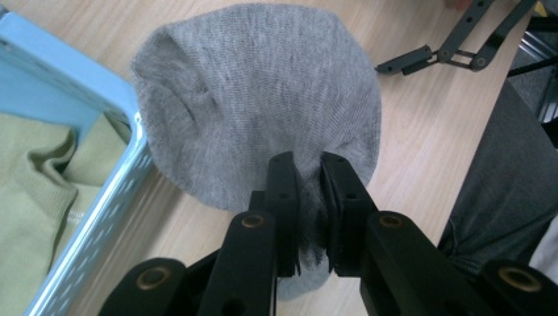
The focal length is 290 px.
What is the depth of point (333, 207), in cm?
8.4
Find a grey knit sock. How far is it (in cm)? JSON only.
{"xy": [257, 82], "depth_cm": 11.4}
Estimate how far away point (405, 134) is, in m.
0.236
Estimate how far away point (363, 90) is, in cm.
13.0
